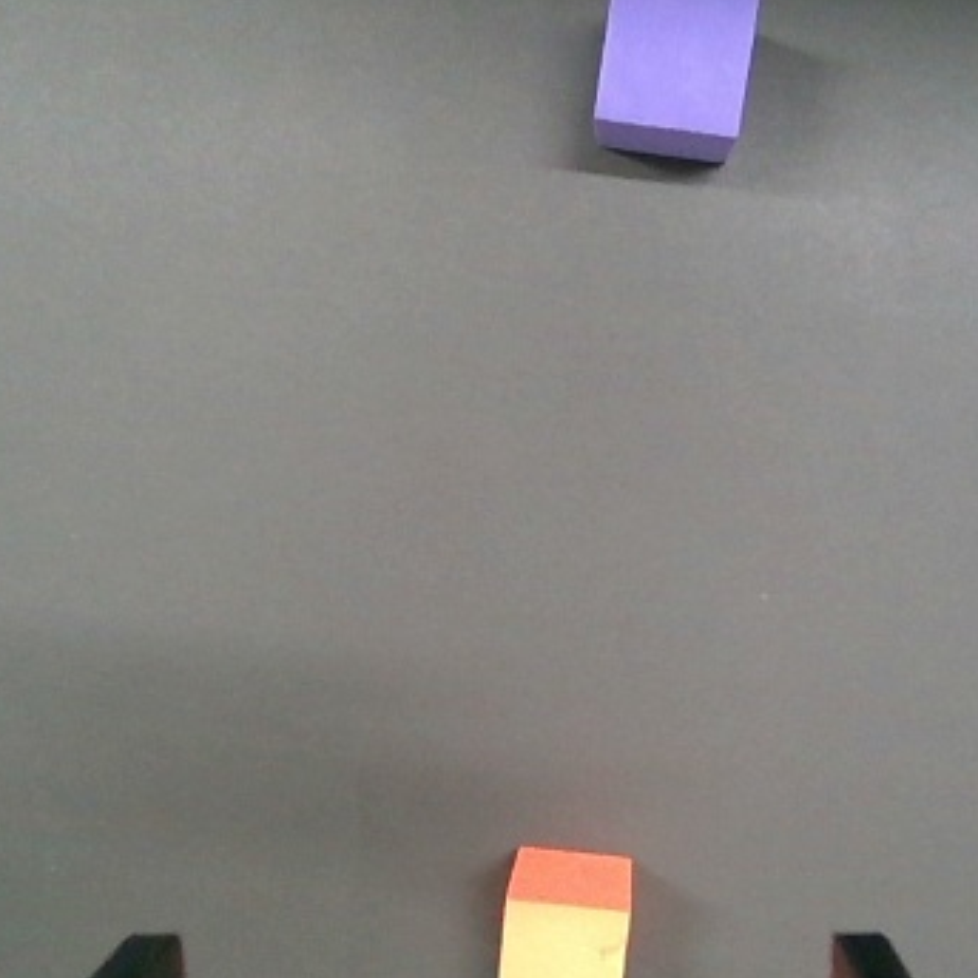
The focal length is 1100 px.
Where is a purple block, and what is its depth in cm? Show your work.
Position in the image: (680, 66)
Opposite edges: (600, 57), (749, 77)
Apparent size = √((749 - 600)² + (77 - 57)²) = 150 px
Real size ≈ 6.2 cm
Distance from the camera = focal length × real size / apparent size = 1100 × 6.2 / 150 = 45.5 cm
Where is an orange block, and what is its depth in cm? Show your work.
Position in the image: (567, 936)
Opposite edges: (502, 930), (629, 944)
Apparent size = √((629 - 502)² + (944 - 930)²) = 128 px
Real size ≈ 6.1 cm
Distance from the camera = focal length × real size / apparent size = 1100 × 6.1 / 128 = 52.4 cm
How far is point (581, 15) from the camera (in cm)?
50.5
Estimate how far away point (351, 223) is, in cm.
52.9
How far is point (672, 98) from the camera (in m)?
0.46
